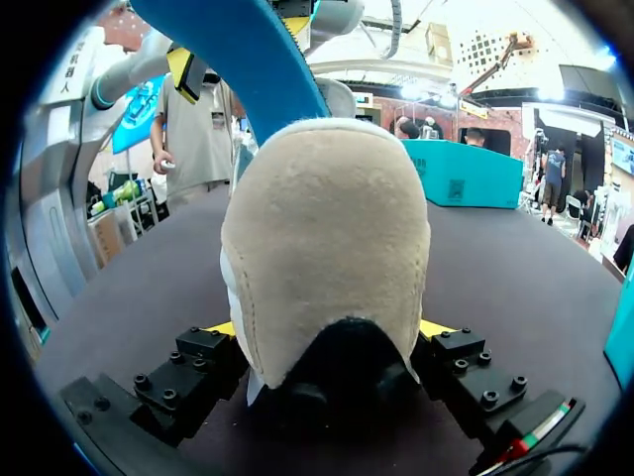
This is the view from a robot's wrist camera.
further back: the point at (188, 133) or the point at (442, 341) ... The point at (188, 133).
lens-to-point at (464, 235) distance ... 26.8 cm.
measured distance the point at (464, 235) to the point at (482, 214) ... 16.0 cm.
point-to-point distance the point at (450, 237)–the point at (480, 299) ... 13.4 cm.
